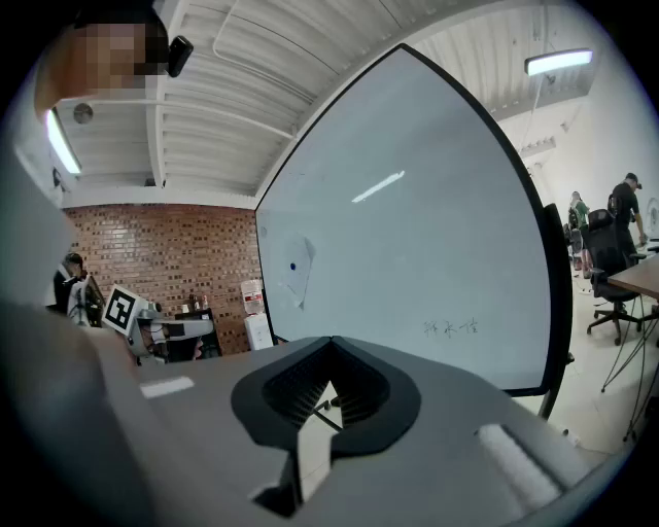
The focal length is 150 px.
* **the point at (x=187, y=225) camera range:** 62 inches
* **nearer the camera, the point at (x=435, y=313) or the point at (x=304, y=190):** the point at (x=435, y=313)
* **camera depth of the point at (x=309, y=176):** 20 inches
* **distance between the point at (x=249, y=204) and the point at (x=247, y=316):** 66 inches
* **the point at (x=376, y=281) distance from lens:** 14 inches
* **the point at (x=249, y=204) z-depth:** 86 inches
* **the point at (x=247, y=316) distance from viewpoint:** 76 inches
